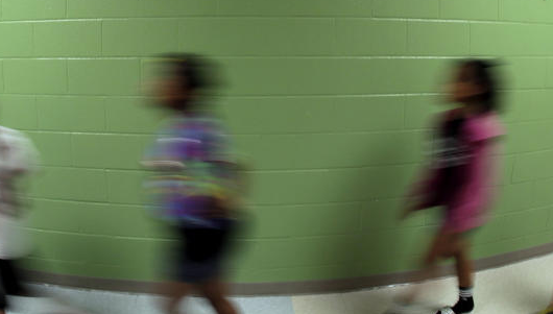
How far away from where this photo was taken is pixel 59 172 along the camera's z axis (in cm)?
229

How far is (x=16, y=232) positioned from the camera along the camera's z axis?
1.68 metres

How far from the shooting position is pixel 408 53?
87.8 inches

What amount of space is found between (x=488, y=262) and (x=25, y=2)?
11.1 feet

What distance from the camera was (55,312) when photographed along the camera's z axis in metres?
1.99

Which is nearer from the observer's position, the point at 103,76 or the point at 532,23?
the point at 103,76

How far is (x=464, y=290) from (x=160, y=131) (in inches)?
70.2

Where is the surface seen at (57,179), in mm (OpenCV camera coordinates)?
(-1344, 128, 2297)

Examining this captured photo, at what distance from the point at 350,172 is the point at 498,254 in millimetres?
1259

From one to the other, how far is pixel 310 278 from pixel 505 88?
1.76 m

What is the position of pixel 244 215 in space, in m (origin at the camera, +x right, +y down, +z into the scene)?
(-0.14, 0.23, 1.61)

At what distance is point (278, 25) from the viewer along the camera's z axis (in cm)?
207

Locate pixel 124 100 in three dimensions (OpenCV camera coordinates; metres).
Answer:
(-0.89, -0.34, 2.14)

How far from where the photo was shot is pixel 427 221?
249cm

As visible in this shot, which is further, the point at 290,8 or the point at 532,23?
the point at 532,23

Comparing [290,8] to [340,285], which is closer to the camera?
[290,8]

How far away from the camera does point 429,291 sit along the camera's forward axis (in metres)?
2.41

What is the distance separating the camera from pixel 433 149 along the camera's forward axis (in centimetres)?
186

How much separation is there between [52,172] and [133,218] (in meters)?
0.58

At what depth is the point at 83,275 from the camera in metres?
2.39

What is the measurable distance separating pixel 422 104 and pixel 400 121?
17 cm
